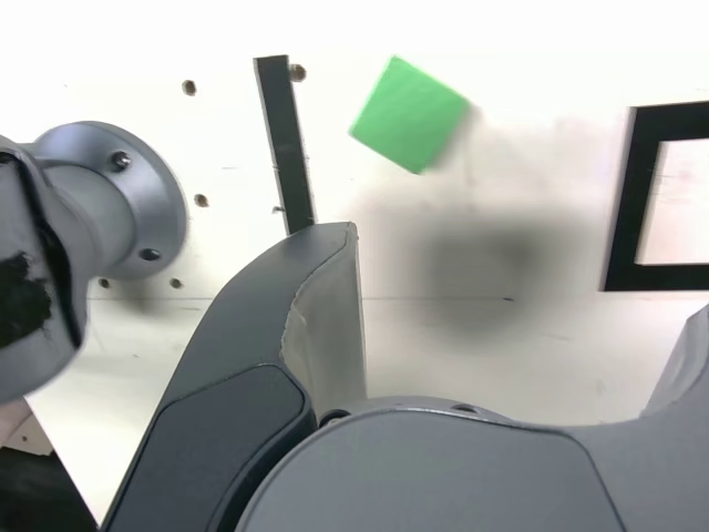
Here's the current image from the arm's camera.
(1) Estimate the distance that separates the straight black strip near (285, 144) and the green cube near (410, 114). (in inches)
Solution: 3.4 in.
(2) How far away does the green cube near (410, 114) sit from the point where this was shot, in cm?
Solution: 19.3 cm.
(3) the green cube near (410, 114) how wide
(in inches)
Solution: 1.6 in.
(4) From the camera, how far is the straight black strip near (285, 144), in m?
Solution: 0.249 m.
